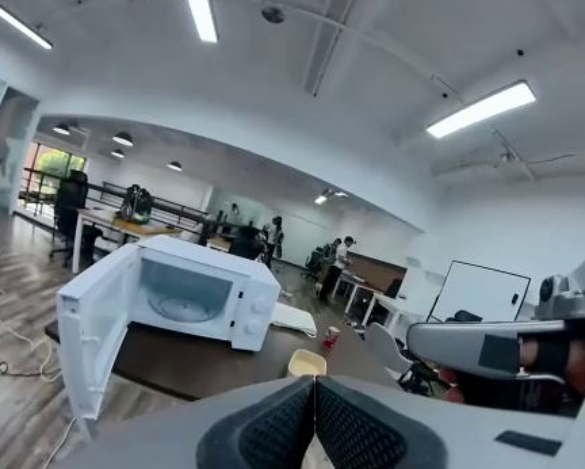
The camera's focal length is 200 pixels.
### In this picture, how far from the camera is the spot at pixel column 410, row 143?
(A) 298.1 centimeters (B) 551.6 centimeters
A

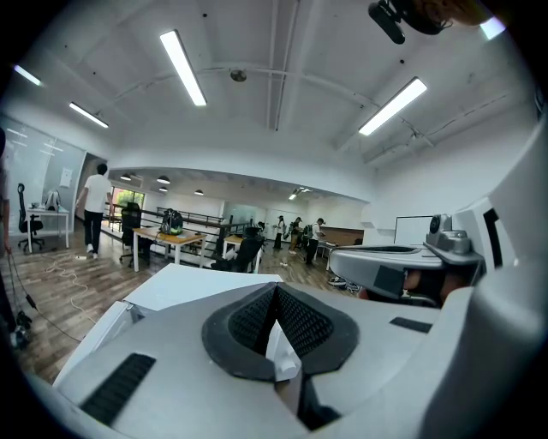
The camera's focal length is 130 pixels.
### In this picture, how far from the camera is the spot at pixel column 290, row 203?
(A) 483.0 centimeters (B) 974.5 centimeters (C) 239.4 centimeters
A

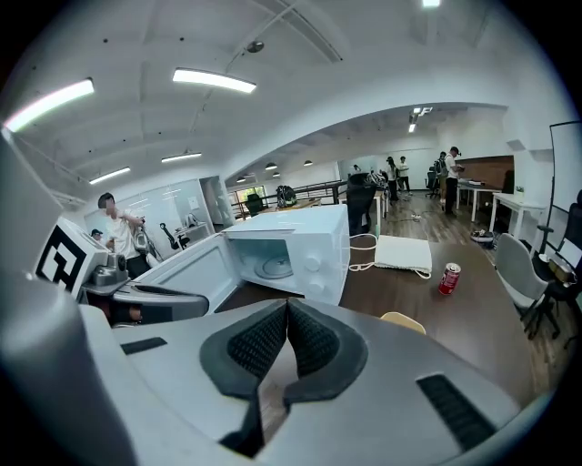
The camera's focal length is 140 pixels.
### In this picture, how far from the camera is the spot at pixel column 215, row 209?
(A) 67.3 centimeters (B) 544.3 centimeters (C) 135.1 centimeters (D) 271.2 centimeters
B

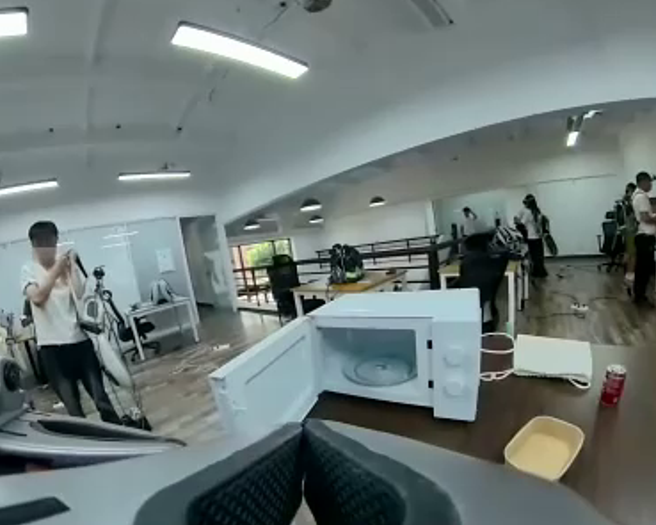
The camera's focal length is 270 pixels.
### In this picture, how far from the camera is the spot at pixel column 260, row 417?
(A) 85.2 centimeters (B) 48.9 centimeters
B

